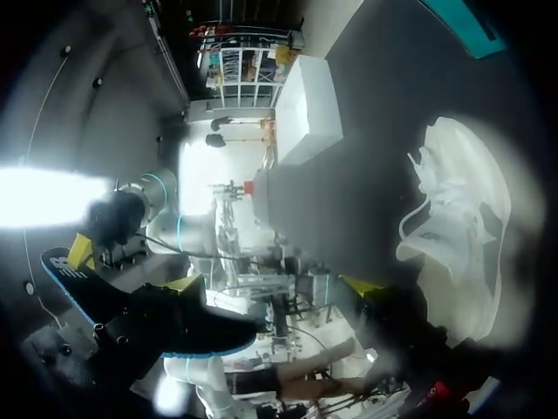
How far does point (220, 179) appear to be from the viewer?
15.195 feet

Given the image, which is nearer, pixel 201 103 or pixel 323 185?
pixel 323 185

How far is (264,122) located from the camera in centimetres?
467.8

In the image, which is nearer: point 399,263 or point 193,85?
point 399,263

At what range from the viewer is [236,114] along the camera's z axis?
4677mm

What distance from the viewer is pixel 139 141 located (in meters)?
3.132

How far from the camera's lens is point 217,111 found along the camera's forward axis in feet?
15.298

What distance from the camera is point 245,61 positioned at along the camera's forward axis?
2.868 meters

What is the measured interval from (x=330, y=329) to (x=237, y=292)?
1.346 m

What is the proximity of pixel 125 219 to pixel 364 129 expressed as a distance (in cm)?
49.4

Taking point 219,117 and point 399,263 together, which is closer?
point 399,263

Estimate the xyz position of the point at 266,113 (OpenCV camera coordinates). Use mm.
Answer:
(-207, -2826, 4753)

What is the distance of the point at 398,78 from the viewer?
0.671ft

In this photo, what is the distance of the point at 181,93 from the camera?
402.4 cm

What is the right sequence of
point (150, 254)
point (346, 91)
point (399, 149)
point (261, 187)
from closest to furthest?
point (399, 149) < point (346, 91) < point (261, 187) < point (150, 254)

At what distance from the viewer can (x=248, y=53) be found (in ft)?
8.933

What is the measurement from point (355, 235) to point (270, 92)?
509.1cm

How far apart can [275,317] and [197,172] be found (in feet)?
13.521

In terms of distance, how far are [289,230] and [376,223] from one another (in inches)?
29.29

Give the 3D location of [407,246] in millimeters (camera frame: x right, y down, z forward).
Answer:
(92, 24, 100)

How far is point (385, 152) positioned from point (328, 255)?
385 millimetres

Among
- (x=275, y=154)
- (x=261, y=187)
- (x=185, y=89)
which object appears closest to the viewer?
(x=275, y=154)

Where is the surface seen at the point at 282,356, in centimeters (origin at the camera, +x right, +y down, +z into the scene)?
(23.1, 356.0, 349.9)
